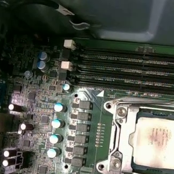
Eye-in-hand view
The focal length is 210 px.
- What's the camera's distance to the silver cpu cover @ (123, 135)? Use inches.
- 7.2in
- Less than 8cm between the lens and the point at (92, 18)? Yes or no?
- no
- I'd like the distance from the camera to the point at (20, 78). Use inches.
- 8.6in
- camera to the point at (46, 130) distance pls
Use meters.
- 0.203m
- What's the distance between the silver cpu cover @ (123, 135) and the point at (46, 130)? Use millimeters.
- 72mm
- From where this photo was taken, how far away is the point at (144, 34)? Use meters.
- 0.193m
